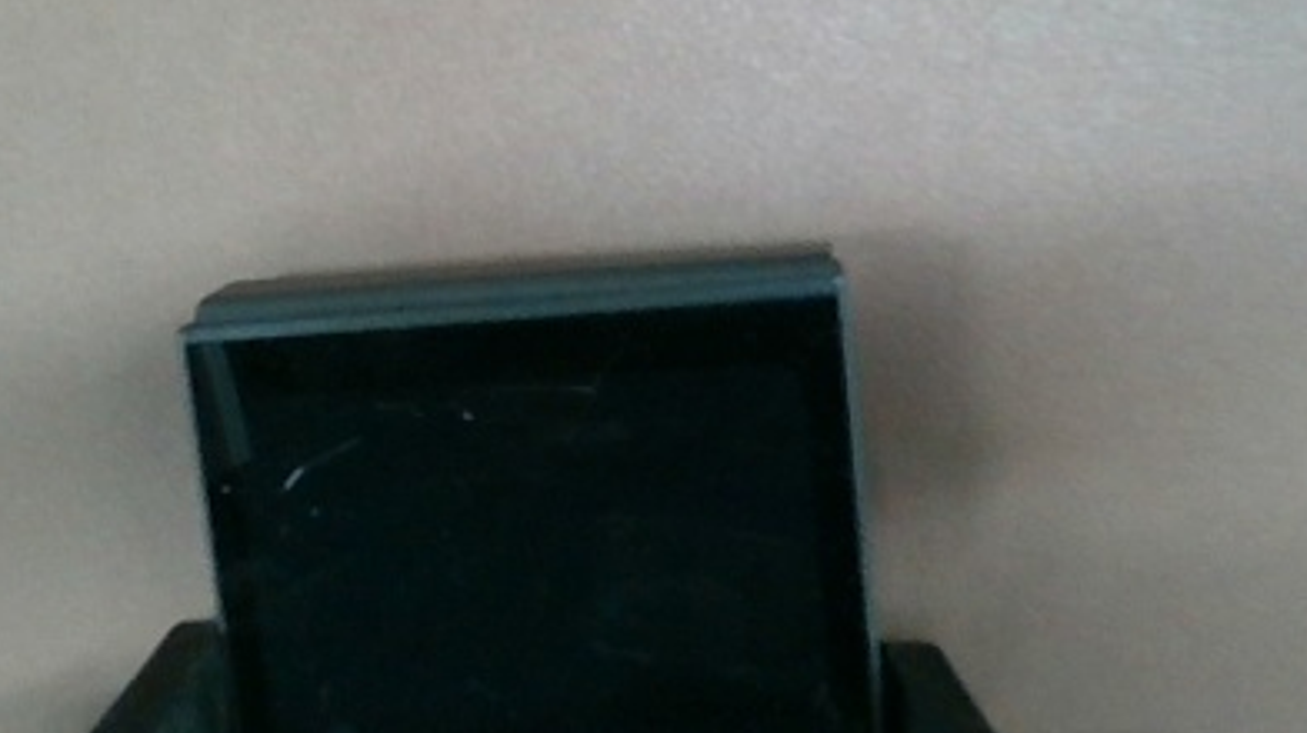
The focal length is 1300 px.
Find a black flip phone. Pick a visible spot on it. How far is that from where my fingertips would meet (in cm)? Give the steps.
Where the fingertips would meet: pixel (573, 674), depth: about 16.4 cm
Black flip phone: pixel (535, 514), depth: about 13.3 cm
Ahead = object depth - fingertip depth = 13.3 - 16.4 = -3.1 cm
Right of the fingertips: about -0.2 cm
Down from the fingertips: about -2.8 cm
Straight-line distance = sqrt(ahead^2 + right^2 + down^2) = sqrt((-3.1)^2 + (-0.2)^2 + (-2.8)^2) = 4.2 cm
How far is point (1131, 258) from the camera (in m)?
0.142
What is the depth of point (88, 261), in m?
0.159
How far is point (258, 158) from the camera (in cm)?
15.5
